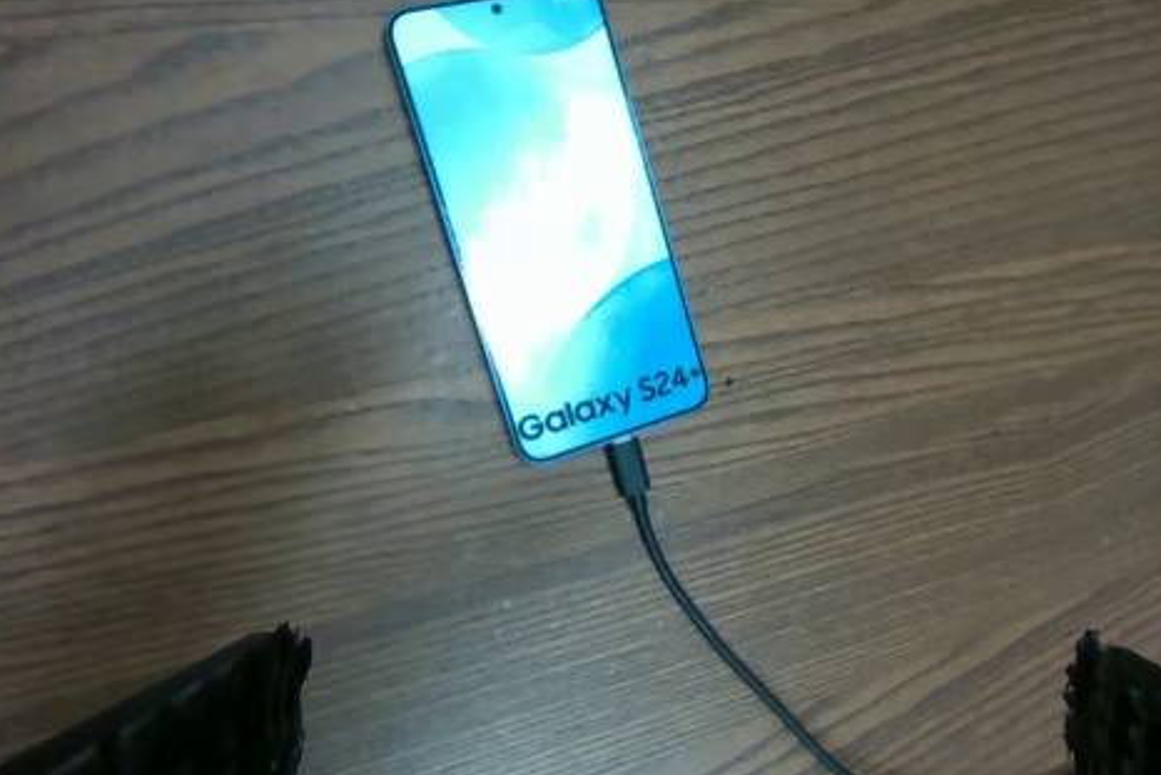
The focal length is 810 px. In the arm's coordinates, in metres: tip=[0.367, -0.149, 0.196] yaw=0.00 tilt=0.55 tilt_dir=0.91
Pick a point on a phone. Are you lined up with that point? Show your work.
Phone: at (509, 71)
Going straight down, the gripper lands at: (480, 470)
Error right in the image ≈ 0.007 m
Error up in the image ≈ 0.138 m
Image right, in the arm's axes = (cos(yaw), sin(yaw)) = (cos(0.00), sin(0.00)) = (1.000, 0.000)
Image up, in the arm's axes = (-sin(yaw), cos(yaw)) = (0.000, 1.000)
Move = error right · image right + error up · image up = 0.007 · (1.000, 0.000) + 0.138 · (0.000, 1.000) = (0.007, 0.138) m
New position = tip + move = (0.367, -0.149) + (0.007, 0.138) = (0.374, -0.011) m
Length of the move = √(0.007² + 0.138²) = 0.138 m
Lined up (within 0.02 m)? 0.138 ≥ 0.02, so no
